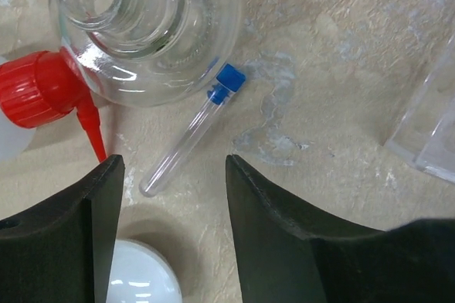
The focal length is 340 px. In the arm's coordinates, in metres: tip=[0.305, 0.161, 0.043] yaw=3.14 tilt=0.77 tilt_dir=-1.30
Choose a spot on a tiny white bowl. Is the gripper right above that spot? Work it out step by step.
Tiny white bowl: pixel (143, 286)
Going straight down, the gripper lands at: (191, 145)
Offset right in the picture ≈ -0.025 m
Offset up in the picture ≈ -0.081 m
Picture right, in the arm's axes = (cos(yaw), sin(yaw)) = (cos(3.14), sin(3.14)) = (-1.000, 0.002)
Picture up, in the arm's axes = (-sin(yaw), cos(yaw)) = (-0.002, -1.000)
Move = offset right · picture right + offset up · picture up = -0.025 · (-1.000, 0.002) + (-0.081) · (-0.002, -1.000) = (0.025, 0.081) m
New position = tip + move = (0.305, 0.161) + (0.025, 0.081) = (0.330, 0.242) m
Length of the move = √(0.025² + 0.081²) = 0.085 m
Lined up (within 0.02 m)? 0.085 ≥ 0.02, so no
